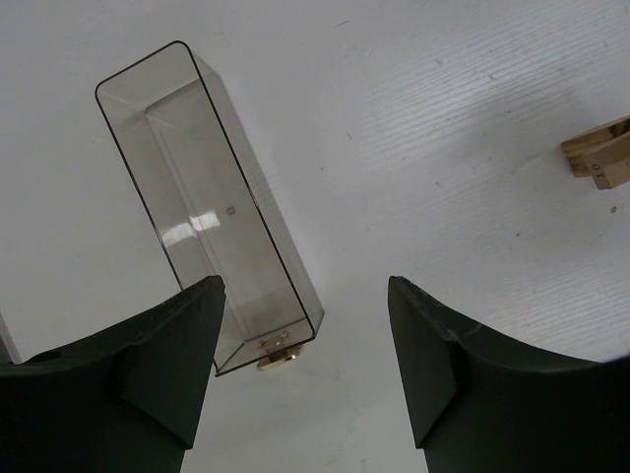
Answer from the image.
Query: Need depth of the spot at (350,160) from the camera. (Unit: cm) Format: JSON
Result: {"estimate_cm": 31.0}
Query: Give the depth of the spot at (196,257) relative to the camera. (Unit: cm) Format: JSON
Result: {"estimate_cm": 31.8}
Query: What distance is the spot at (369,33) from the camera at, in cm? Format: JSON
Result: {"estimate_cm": 30.0}
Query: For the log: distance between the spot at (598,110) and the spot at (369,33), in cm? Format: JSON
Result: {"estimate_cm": 18.1}
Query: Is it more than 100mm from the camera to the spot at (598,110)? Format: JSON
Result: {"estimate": true}
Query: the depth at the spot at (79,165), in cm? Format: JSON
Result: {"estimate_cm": 34.0}
